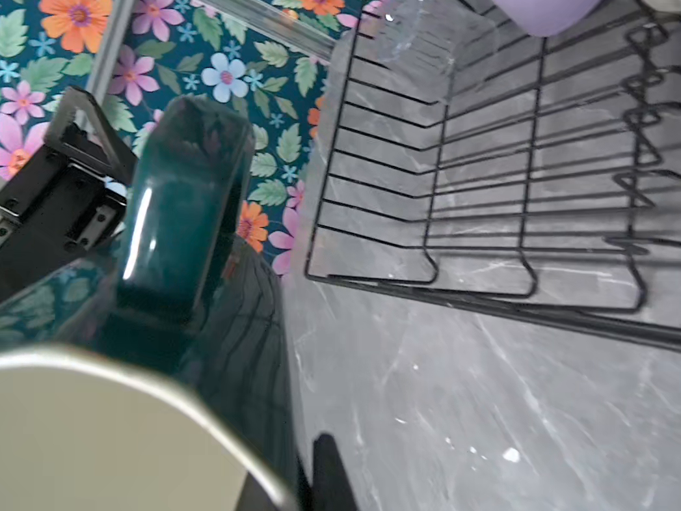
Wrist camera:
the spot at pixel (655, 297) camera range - 11.7 inches.
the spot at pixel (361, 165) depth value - 24.5 inches.
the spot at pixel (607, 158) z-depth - 13.0 inches.
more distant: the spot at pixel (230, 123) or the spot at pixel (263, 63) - The spot at pixel (263, 63).
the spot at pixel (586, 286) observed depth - 13.1 inches.
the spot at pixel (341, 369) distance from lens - 22.4 inches.
